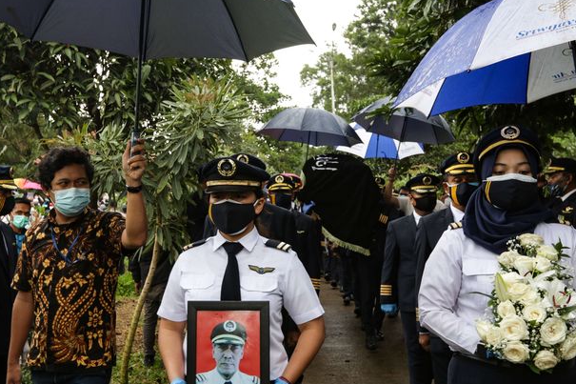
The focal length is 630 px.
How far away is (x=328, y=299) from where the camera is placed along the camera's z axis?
13.1 metres

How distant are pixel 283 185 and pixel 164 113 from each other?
5.40 feet

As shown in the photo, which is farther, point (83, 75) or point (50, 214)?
point (83, 75)

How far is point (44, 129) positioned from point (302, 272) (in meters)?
6.85

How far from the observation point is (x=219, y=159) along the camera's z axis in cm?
292

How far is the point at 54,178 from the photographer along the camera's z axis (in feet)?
11.5

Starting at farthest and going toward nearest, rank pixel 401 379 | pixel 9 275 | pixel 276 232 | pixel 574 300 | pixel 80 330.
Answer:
pixel 401 379 > pixel 276 232 > pixel 9 275 > pixel 80 330 > pixel 574 300

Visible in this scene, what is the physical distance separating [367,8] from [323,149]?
8992 millimetres

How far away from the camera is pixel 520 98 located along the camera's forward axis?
4347mm

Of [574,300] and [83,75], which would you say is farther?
[83,75]

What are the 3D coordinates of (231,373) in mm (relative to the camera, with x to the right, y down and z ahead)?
(-234, 758, 2592)

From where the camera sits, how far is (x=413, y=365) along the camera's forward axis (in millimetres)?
5322

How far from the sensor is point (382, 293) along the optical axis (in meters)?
5.94

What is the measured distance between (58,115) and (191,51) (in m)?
3.61

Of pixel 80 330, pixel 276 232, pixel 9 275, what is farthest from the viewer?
pixel 276 232

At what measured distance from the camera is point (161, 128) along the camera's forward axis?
5.98 m

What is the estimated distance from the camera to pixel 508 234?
2.93m

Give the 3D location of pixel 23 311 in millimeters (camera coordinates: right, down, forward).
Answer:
(-1482, 667, 3520)

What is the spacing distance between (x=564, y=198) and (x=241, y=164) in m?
3.65

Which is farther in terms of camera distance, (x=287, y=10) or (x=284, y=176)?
(x=284, y=176)

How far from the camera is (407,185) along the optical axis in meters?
6.24

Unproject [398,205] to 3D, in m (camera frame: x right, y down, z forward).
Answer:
(1.67, 0.20, 9.43)

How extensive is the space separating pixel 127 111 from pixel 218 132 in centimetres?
172
